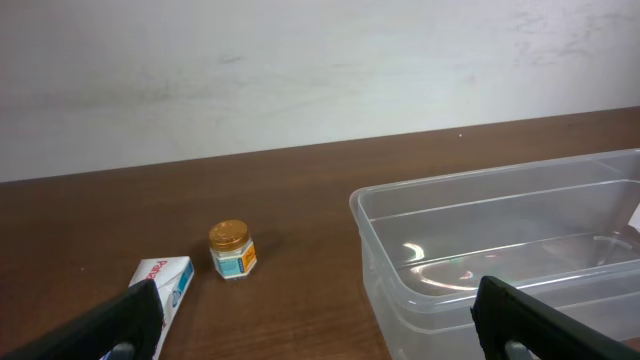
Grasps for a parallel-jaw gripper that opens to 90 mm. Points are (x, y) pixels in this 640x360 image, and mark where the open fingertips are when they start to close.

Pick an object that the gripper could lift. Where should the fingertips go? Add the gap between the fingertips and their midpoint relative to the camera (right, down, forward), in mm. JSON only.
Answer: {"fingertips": [[202, 263], [263, 245]], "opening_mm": 63, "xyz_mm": [-91, 76, 336]}

